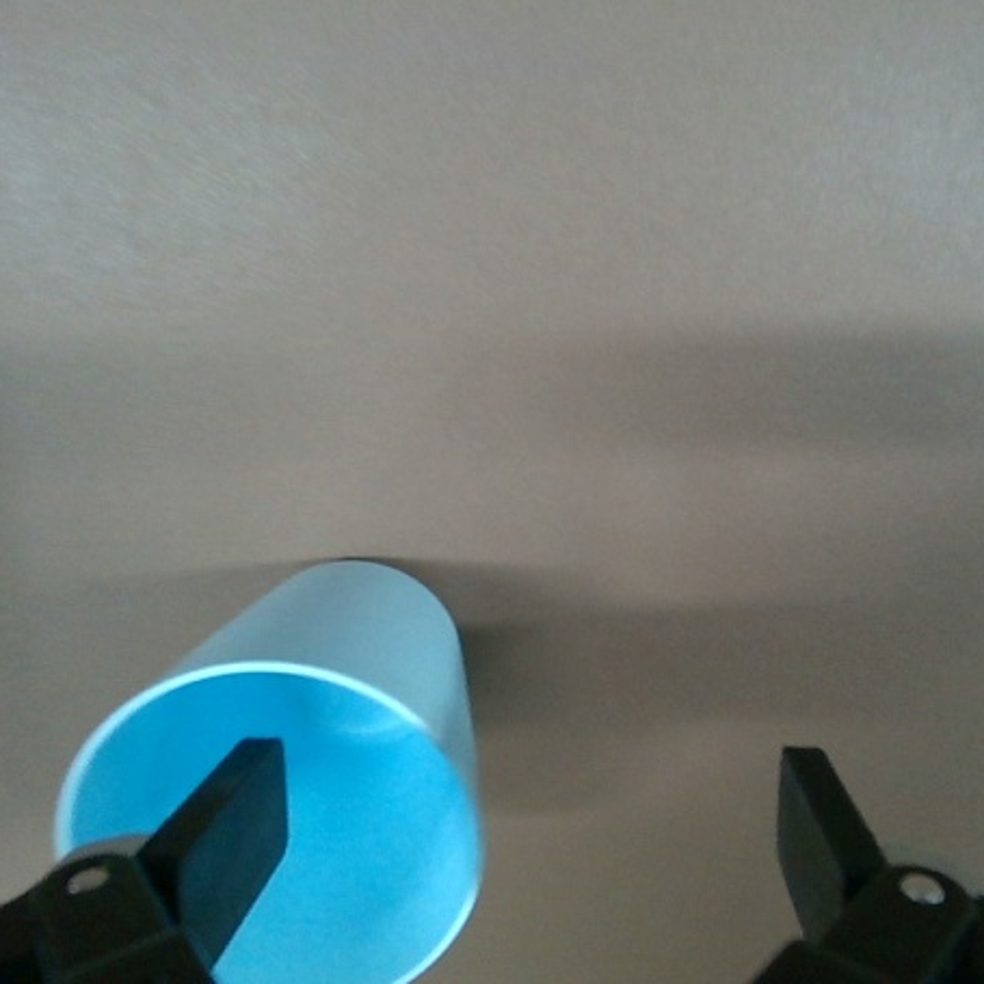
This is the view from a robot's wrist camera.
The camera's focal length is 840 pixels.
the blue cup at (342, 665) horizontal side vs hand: Left
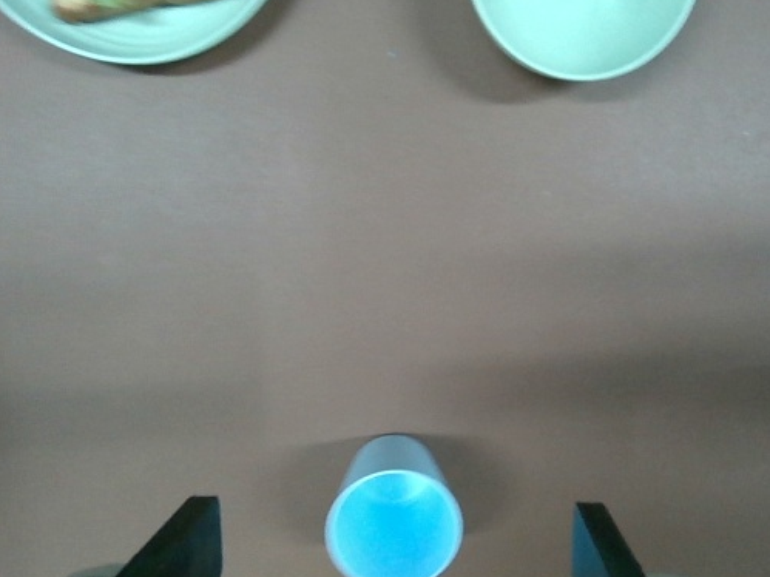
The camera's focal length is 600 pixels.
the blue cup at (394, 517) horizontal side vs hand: Left
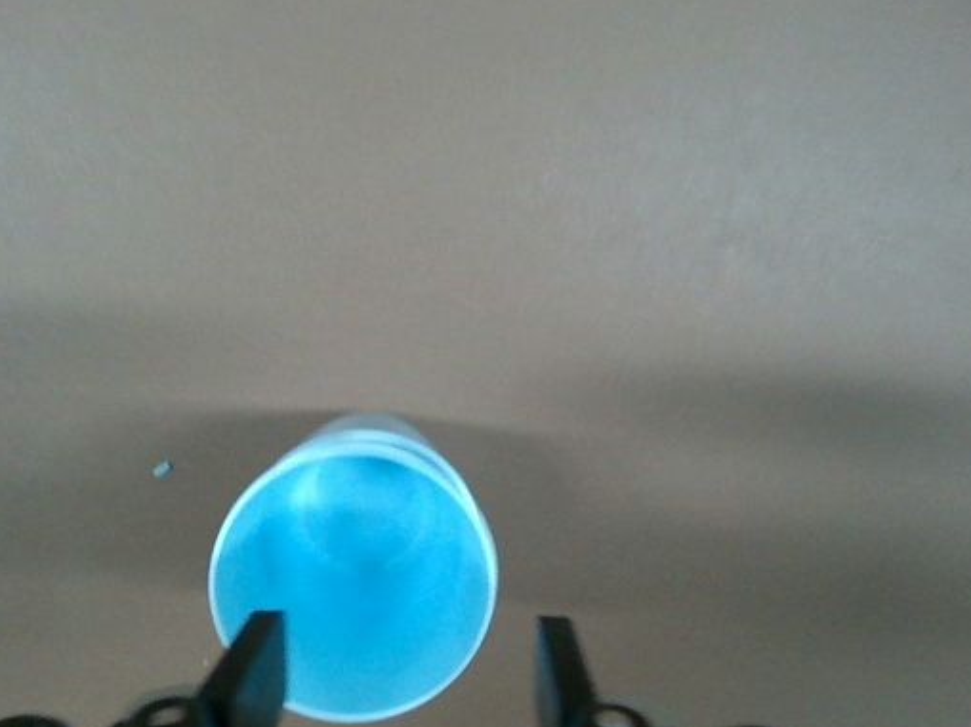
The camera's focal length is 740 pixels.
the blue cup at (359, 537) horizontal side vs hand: Left
